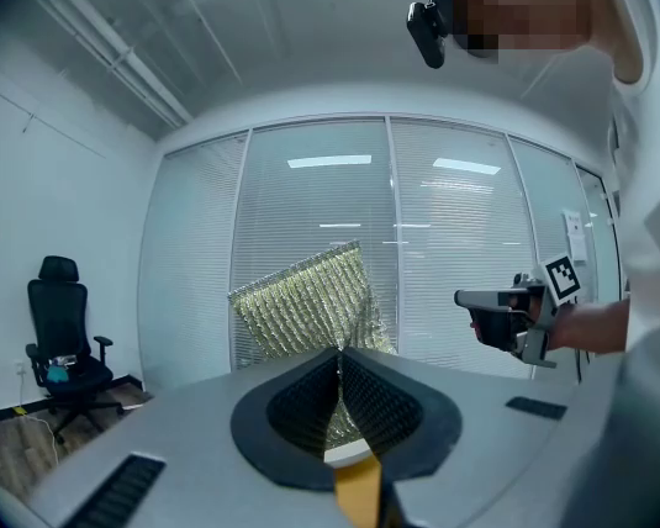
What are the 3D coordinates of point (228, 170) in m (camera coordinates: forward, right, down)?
(1.328, -0.837, -0.758)

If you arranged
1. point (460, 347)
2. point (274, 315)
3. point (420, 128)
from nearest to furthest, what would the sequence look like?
point (274, 315)
point (460, 347)
point (420, 128)

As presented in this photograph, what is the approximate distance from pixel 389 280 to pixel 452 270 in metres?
0.417

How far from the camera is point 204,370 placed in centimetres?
119.2

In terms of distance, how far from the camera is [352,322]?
11.7 cm

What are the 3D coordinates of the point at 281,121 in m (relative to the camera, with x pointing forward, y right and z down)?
(1.277, -0.406, -1.168)

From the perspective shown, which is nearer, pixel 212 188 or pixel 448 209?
pixel 448 209

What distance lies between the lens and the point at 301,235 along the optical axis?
1191mm

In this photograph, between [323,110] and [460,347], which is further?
[323,110]

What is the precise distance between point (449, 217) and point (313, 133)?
117.8 cm

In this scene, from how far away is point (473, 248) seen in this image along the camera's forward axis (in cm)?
103.6

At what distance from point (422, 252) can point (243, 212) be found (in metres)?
1.256

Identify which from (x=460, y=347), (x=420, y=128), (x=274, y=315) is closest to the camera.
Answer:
(x=274, y=315)

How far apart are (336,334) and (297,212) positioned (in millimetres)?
1184

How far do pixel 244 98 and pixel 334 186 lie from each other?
4.800 feet

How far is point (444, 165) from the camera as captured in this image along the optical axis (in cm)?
111.3

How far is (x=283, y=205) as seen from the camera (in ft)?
4.034

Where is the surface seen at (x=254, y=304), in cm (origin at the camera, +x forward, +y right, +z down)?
(11.0, -4.6, 2.5)

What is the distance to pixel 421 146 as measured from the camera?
1.147 m

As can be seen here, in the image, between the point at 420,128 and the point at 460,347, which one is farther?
the point at 420,128

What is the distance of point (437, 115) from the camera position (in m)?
1.118

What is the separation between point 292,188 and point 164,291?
1408 millimetres

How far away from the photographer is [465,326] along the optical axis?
0.990 meters
